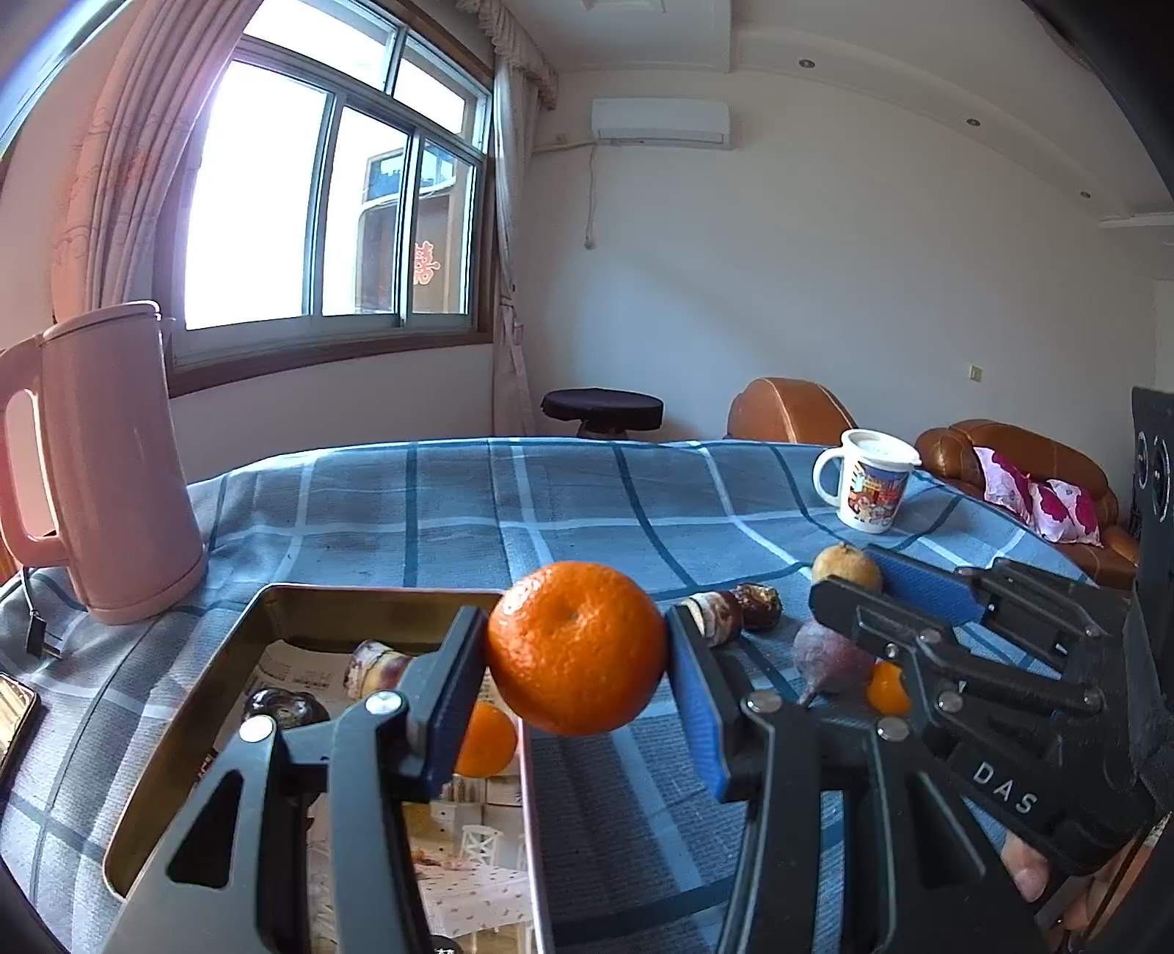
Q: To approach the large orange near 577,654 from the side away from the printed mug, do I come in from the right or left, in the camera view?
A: left
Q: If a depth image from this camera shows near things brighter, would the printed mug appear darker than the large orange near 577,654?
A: yes
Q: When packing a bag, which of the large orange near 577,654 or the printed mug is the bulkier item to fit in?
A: the printed mug
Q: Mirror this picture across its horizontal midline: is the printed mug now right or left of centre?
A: right
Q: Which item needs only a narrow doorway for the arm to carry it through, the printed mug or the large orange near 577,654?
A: the large orange
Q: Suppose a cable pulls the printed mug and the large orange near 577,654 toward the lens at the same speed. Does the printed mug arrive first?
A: no
